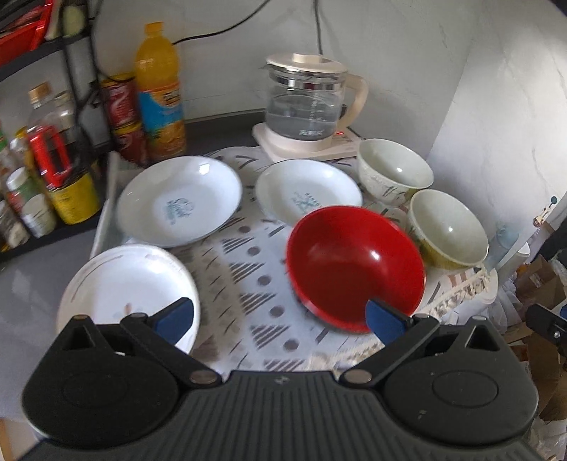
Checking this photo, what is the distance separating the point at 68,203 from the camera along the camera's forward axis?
31.2 centimetres

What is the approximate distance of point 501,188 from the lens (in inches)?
27.88

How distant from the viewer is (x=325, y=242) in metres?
0.346

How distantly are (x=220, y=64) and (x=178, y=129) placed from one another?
0.168m

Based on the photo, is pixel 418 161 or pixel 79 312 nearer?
pixel 79 312

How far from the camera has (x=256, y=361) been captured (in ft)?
0.913

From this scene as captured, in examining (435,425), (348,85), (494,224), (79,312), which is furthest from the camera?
(494,224)

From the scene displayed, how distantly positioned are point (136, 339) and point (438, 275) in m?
0.430

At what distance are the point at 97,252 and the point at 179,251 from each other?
131mm

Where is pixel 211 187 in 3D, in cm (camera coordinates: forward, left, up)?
(43.9, 12.0, 8.7)

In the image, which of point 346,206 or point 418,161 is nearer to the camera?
point 346,206

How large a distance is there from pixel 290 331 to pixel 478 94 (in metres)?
1.022

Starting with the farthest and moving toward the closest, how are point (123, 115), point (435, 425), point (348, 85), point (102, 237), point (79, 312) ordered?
point (348, 85)
point (123, 115)
point (102, 237)
point (79, 312)
point (435, 425)

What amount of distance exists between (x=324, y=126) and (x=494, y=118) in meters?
0.737

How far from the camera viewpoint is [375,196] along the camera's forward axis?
44.2 cm

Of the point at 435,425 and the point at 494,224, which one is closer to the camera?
the point at 435,425

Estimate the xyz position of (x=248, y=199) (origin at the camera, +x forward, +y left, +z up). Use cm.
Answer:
(43.7, 5.4, 6.5)

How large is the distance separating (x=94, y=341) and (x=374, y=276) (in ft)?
1.072

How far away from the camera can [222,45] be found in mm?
420

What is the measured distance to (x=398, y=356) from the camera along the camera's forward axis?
0.068 m

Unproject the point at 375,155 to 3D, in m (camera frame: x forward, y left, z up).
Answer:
(0.487, -0.186, 0.165)

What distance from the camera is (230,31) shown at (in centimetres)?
40.1

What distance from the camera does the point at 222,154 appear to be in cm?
50.2
